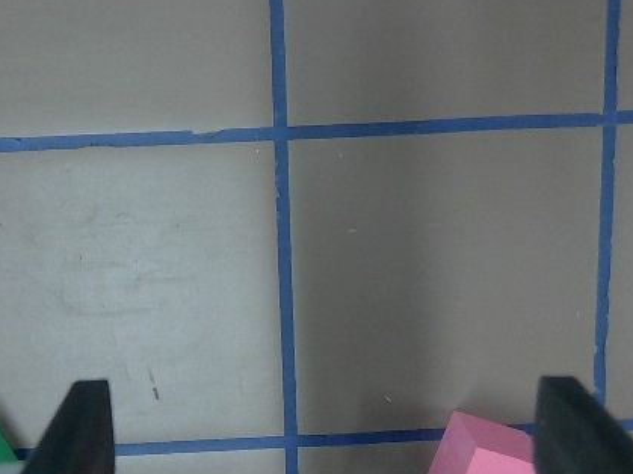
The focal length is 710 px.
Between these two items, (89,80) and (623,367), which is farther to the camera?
(623,367)

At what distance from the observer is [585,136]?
0.525 metres

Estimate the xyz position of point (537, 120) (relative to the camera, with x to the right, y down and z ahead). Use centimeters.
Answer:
(15.9, -8.5, 52.0)

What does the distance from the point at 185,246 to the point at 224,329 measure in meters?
0.070

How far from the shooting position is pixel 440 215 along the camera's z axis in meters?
0.527

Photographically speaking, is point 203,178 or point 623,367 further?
point 623,367

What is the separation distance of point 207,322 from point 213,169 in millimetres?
115

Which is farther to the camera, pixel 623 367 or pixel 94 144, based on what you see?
pixel 623 367

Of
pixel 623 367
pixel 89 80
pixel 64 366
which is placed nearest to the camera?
pixel 89 80

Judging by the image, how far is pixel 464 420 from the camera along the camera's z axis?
0.540 m

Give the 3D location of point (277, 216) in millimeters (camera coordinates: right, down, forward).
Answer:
(-29, -15, 517)

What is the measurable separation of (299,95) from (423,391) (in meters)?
0.243

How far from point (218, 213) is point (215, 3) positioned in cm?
14.9

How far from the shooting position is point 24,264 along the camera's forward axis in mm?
508

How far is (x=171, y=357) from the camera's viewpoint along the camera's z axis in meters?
0.530

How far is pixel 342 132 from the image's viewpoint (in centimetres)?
51.0

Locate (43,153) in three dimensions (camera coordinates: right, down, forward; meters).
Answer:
(-0.196, -0.060, 0.495)

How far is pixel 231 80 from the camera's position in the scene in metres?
0.497

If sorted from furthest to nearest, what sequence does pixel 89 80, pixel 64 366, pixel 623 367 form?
1. pixel 623 367
2. pixel 64 366
3. pixel 89 80

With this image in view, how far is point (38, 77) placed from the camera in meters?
0.486

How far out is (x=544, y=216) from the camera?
0.533 metres

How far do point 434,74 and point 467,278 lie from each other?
0.500ft

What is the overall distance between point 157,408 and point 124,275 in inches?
4.19
